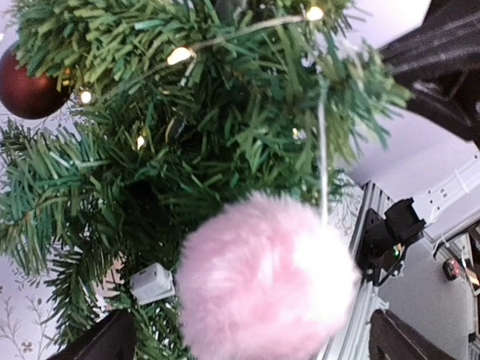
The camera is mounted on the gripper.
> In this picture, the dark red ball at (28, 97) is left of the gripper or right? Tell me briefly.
Should be left.
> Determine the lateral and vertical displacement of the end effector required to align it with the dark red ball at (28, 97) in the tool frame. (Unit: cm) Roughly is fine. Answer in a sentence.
It's 11 cm left and 8 cm up in the gripper's frame.
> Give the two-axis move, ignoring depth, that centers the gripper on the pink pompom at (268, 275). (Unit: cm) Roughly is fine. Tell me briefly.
0 cm right and 4 cm up should do it.
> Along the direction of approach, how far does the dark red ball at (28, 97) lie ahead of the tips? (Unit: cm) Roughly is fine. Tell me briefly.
About 5 cm along the axis.
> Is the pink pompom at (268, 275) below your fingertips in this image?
No.
